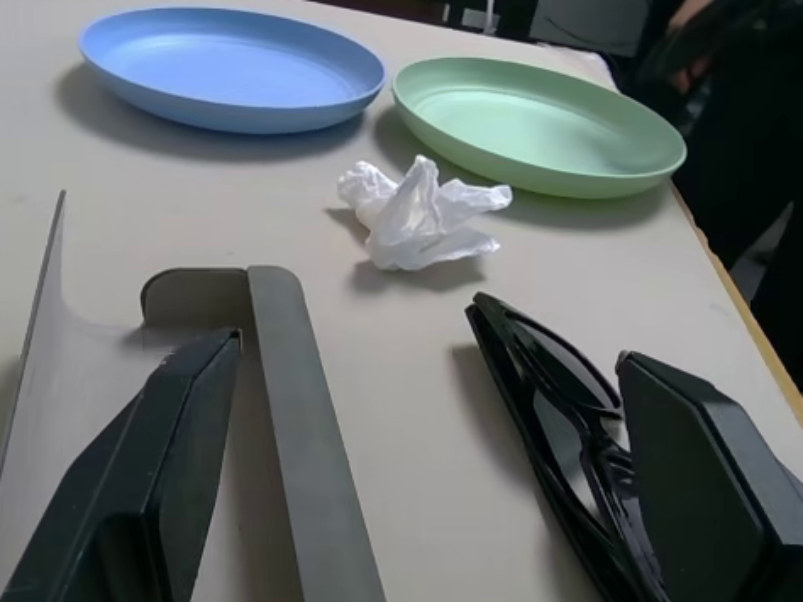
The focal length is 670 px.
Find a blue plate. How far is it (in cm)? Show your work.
Position in the image: (214, 68)
Endpoints: (85, 56), (382, 86)
Size in pixels = sqrt((382 - 85)^2 + (86 - 56)^2) = 299 px
Actual size ≈ 18.3 cm
Distance from the camera = focal length * actual size / size in pixels = 670 * 18.3 / 299 = 41.0 cm
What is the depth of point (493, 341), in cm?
25.0
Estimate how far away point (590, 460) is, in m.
0.20
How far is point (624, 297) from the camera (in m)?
0.32
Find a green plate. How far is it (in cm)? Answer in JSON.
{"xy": [519, 124], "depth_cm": 47.4}
